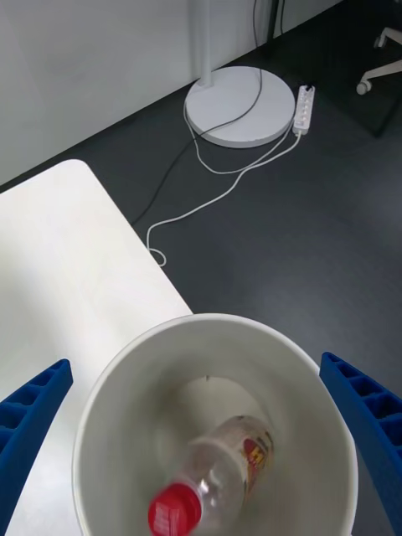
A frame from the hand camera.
estimated width of the power strip at (303, 108): 0.080 meters.
the power strip at (303, 108) to the gray bin at (108, 420) straight line: 1.802 meters.
the gray bin at (108, 420) observed depth: 0.290 meters.
the power strip at (303, 108) depth from viewpoint: 1.678 meters.
